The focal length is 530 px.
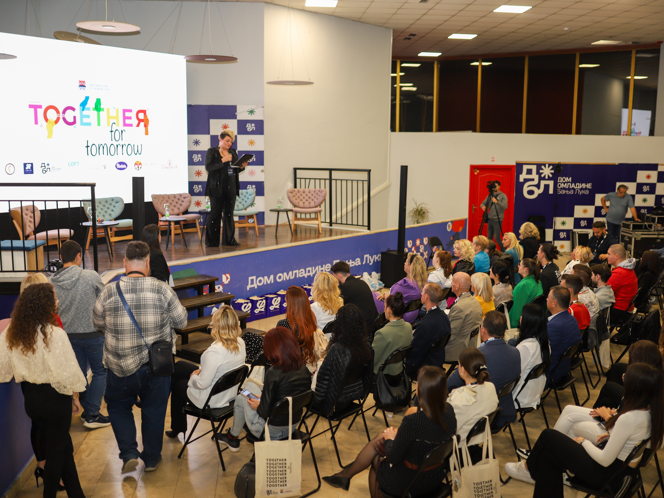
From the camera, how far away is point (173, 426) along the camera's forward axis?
3973mm

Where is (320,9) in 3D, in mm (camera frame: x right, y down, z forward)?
(-222, -4527, 9972)

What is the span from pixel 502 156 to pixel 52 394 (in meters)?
11.9

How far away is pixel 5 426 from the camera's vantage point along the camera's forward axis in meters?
3.21

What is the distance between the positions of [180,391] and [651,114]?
1360cm

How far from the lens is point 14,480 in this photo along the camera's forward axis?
3.31m

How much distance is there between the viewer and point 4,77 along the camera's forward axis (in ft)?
22.0

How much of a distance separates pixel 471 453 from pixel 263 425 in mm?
1279

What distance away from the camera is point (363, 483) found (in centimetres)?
348

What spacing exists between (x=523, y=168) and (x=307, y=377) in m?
11.1

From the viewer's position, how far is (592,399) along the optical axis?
472cm

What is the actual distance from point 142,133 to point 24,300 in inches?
233

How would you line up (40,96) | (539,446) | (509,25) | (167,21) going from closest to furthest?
(539,446) → (40,96) → (167,21) → (509,25)

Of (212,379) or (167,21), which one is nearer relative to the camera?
(212,379)

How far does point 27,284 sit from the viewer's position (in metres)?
3.53

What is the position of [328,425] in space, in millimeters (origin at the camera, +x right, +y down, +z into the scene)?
(-23, 1395, 4178)

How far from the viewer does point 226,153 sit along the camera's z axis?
706cm

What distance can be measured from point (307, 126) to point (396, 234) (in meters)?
2.91

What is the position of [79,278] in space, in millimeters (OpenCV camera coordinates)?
(-1860, 220, 3948)

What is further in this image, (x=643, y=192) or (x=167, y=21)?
(x=643, y=192)

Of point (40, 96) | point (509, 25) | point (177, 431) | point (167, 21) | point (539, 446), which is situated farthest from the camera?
point (509, 25)

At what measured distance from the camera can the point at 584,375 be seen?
16.1 ft

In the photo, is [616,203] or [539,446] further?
[616,203]
